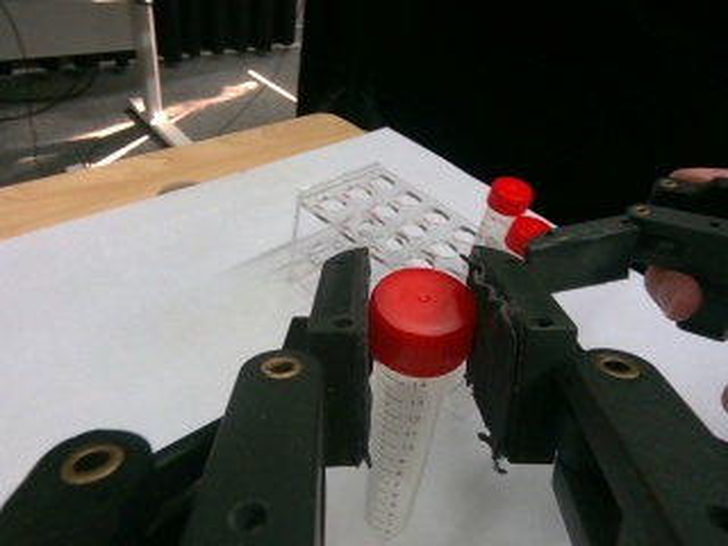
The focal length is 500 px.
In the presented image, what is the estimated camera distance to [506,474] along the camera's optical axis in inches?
10.55

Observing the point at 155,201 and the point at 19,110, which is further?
the point at 19,110

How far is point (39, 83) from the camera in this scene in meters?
1.781

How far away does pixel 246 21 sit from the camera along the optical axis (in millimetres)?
2230

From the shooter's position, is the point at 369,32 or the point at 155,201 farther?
the point at 369,32

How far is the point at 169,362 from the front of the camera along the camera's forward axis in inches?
11.30

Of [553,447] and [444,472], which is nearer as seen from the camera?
[553,447]

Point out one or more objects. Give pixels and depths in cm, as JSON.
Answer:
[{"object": "red-capped centrifuge tube", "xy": [410, 410], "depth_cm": 10.0}]

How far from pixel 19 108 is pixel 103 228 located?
5.436ft

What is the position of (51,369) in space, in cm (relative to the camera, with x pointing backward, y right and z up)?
(-27.1, -17.1, -5.3)

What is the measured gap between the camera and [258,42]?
232.9cm

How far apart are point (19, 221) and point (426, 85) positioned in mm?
1055

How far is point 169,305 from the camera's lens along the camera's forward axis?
1.047 ft

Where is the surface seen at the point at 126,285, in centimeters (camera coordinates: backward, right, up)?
(-32.6, -15.6, -0.8)

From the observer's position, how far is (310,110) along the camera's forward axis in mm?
1527

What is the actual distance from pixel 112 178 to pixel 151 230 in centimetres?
11.3

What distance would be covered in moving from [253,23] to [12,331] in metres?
2.314

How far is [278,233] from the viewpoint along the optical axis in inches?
15.53
